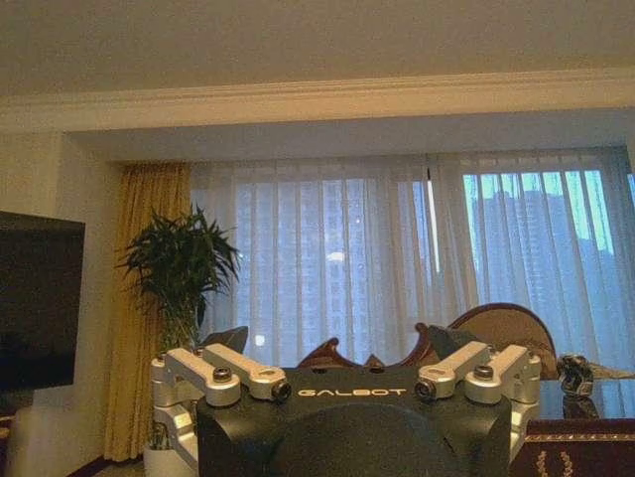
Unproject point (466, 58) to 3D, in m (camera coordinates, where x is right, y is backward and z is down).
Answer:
(0.860, -2.265, -1.084)

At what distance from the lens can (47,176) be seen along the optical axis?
2.459 meters

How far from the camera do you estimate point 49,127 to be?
2.520 m

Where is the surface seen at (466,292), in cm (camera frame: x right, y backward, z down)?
(118.8, -314.4, 39.3)

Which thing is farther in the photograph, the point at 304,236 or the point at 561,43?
the point at 304,236

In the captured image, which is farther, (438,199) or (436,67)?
(438,199)

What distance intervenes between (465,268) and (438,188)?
27.83 inches

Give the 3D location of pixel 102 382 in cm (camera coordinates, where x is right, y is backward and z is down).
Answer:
(-163.7, -292.5, 104.2)

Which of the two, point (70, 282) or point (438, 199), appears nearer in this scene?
point (70, 282)

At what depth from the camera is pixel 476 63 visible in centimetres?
231.0

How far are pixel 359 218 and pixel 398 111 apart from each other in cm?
102.5

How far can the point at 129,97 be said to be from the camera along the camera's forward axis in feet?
8.277

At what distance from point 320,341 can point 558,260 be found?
2.022 metres

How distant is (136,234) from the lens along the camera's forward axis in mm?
3069

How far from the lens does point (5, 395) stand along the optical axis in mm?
2230

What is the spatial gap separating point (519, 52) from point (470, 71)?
10.87 inches

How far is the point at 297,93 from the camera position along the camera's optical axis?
2.490 meters

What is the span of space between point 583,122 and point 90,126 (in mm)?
3266

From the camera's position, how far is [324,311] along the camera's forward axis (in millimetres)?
3143

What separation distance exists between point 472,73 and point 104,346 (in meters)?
3.224

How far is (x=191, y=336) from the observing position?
2384 millimetres
